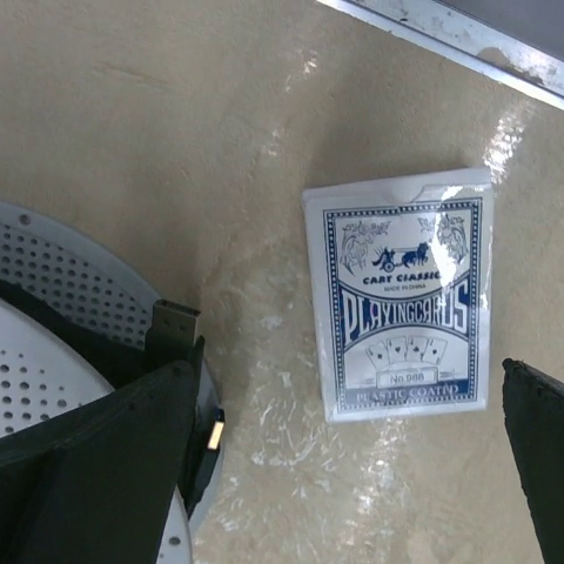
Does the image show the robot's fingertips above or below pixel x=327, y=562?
above
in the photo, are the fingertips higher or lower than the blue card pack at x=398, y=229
lower
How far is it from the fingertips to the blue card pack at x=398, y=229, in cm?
about 5.8 cm
